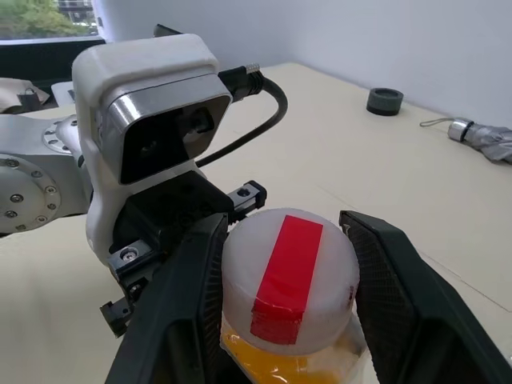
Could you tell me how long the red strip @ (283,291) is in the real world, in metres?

0.033

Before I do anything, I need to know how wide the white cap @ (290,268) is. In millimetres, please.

34

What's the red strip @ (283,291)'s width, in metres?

0.011

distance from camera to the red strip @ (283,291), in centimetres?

7.5

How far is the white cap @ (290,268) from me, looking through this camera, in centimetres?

7.9

